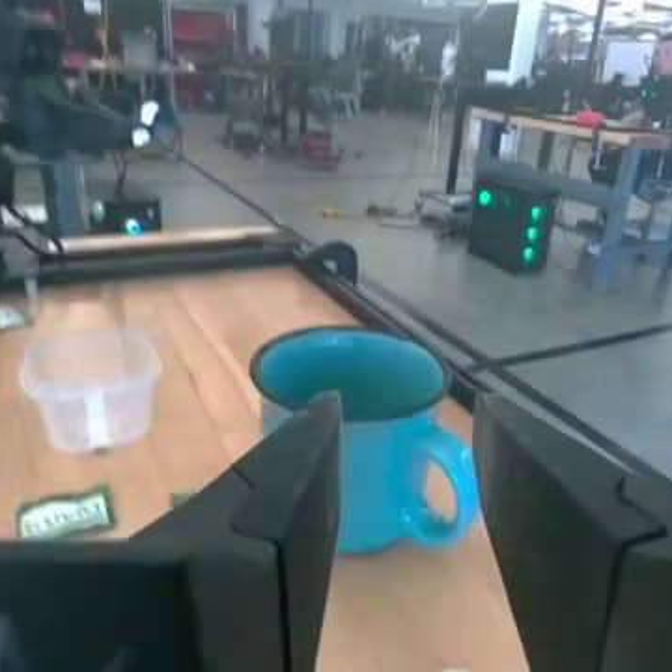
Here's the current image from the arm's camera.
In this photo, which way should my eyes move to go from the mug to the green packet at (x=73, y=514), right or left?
left

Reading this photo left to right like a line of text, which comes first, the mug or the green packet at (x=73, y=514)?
the green packet

